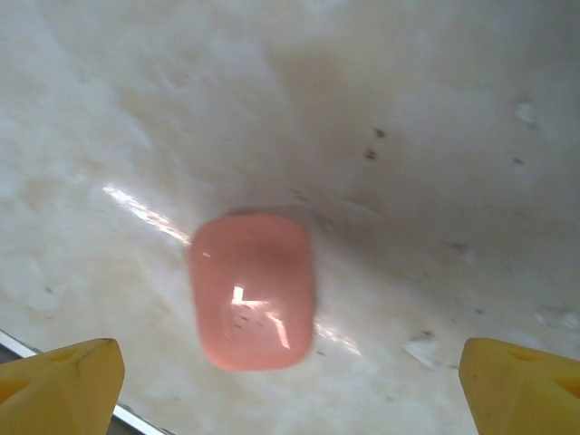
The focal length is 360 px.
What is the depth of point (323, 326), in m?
0.15
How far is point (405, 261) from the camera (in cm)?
13.8
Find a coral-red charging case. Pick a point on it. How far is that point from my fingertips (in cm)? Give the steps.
Where the fingertips would meet: at (292, 356), depth ≈ 9.3 cm
Coral-red charging case: at (252, 290), depth ≈ 13.5 cm
Forward = object depth − fingertip depth = 13.5 − 9.3 = 4.2 cm
Right of the fingertips ≈ -1.5 cm
Down from the fingertips ≈ -0.9 cm
Straight-line distance = √(forward² + right² + down²) = √(4.2² + (-1.5)² + (-0.9)²) = 4.5 cm
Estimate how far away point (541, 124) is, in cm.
12.5
